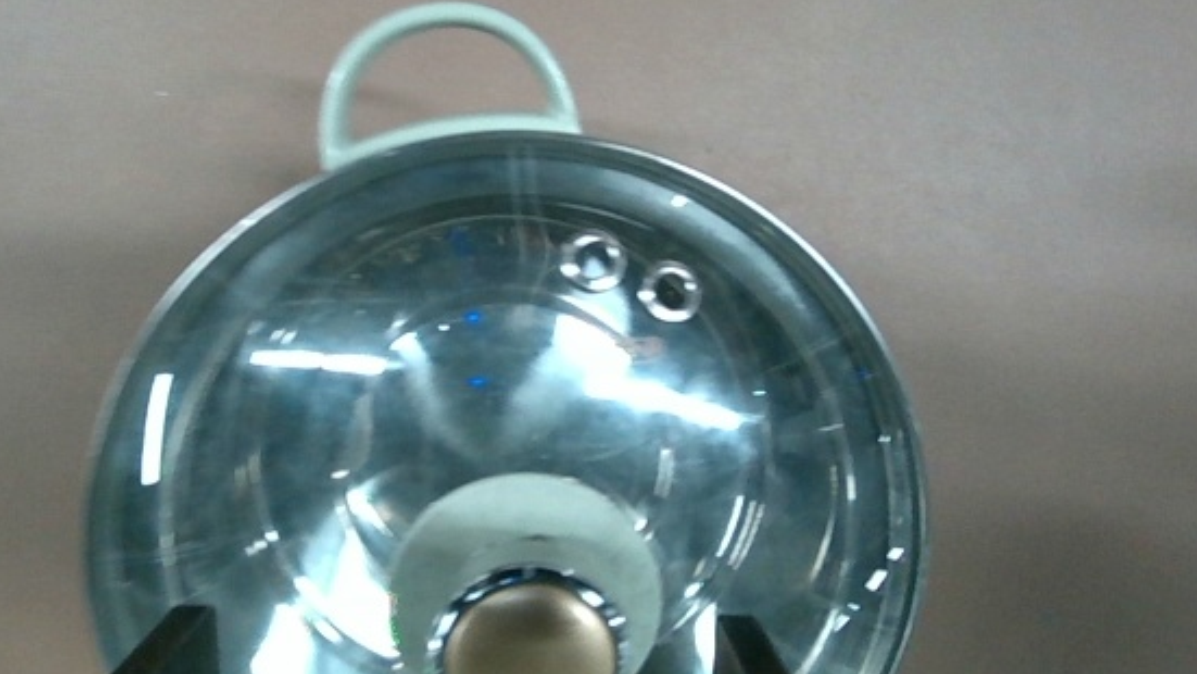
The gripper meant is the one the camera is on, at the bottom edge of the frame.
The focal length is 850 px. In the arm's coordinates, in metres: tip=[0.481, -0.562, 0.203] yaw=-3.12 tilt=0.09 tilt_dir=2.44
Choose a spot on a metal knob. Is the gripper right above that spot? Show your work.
Metal knob: pixel (524, 662)
Going straight down, the gripper lands at: (466, 614)
Gap right in the picture ≈ 0.013 m
Gap up in the picture ≈ -0.011 m
Picture right, in the arm's axes = (cos(yaw), sin(yaw)) = (cos(-3.12), sin(-3.12)) = (-1.000, -0.022)
Picture up, in the arm's axes = (-sin(yaw), cos(yaw)) = (0.022, -1.000)
Move = gap right × picture right + gap up × picture up = 0.013 × (-1.000, -0.022) + (-0.011) × (0.022, -1.000) = (-0.013, 0.011) m
New position = tip + move = (0.481, -0.562) + (-0.013, 0.011) = (0.468, -0.551) m
Distance to move = √((-0.013)² + 0.011²) = 0.017 m
Lined up (within 0.02 m)? 0.017 < 0.02, so yes
